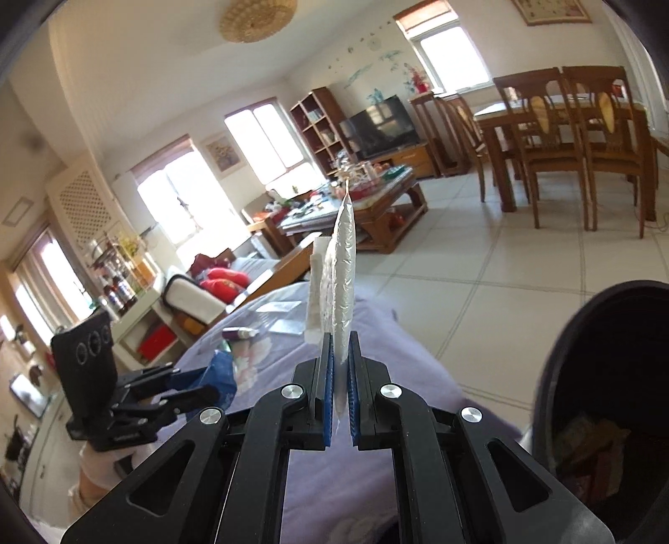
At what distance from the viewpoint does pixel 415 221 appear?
2219 millimetres

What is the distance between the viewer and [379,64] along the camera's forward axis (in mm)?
2608

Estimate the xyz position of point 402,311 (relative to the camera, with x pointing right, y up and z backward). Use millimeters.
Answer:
(366, -168, -1403)

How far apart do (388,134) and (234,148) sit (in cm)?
227.9

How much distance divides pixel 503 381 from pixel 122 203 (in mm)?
3718

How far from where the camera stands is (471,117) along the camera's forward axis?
1668 mm

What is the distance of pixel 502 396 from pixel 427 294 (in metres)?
0.76

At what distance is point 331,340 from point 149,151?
13.145 ft

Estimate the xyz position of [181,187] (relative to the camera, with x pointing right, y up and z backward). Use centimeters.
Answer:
(-214.9, 130.7, -298.2)

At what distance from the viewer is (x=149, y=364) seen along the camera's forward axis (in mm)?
1082

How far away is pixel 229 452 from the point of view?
62 millimetres

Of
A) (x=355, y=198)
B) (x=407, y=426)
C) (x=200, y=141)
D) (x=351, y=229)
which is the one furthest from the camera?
(x=200, y=141)

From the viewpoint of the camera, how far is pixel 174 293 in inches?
40.58

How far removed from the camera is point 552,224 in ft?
3.98

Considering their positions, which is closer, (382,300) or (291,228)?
(382,300)

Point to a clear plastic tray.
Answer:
[278,316]

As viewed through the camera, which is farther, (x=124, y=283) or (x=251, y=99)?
(x=251, y=99)

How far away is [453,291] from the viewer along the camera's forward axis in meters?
1.31

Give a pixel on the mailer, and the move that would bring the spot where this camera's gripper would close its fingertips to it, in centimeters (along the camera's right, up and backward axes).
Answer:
(341,289), offset (0.1, 3.3, 1.3)
